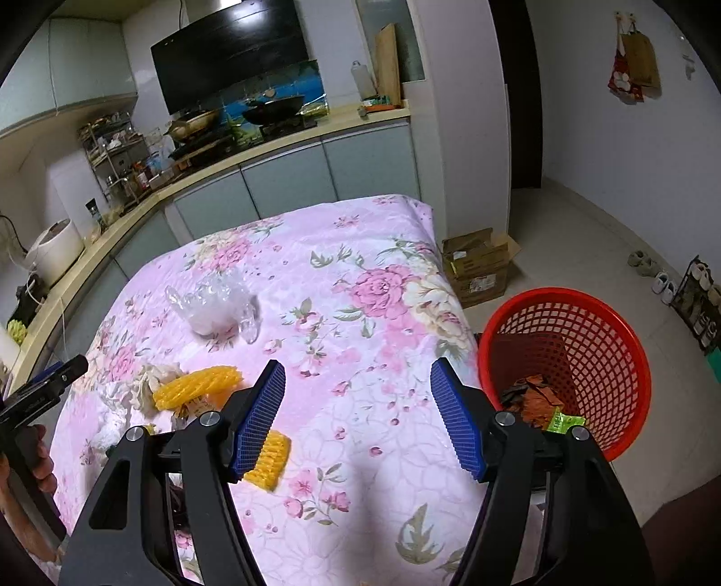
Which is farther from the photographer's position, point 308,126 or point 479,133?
point 308,126

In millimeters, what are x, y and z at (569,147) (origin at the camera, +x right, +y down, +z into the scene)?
(1590, -1114, 1395)

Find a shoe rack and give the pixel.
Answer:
(699, 302)

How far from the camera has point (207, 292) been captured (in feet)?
0.887

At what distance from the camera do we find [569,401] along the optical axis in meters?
0.292

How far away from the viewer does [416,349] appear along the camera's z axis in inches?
9.14

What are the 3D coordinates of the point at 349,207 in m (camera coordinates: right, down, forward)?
(-0.014, -0.160, 0.484)

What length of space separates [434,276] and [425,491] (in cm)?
22.2

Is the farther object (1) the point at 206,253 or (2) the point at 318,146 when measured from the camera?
(2) the point at 318,146

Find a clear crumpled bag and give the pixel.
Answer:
[216,304]

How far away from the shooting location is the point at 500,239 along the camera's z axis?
106.4cm

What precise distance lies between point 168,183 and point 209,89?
57.6 cm

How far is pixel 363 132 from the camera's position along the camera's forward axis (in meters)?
1.005

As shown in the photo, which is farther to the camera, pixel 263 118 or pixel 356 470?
pixel 263 118

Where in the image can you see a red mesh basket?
(586, 334)

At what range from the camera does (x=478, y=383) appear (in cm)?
20.1

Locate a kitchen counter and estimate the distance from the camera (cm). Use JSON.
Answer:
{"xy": [271, 149], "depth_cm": 98.8}

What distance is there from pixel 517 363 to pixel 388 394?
21.7 centimetres

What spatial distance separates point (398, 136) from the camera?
1032mm

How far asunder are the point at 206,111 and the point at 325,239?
1.240 m

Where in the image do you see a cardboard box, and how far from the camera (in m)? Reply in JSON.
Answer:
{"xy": [480, 266], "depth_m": 1.011}

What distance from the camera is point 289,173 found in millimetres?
1067
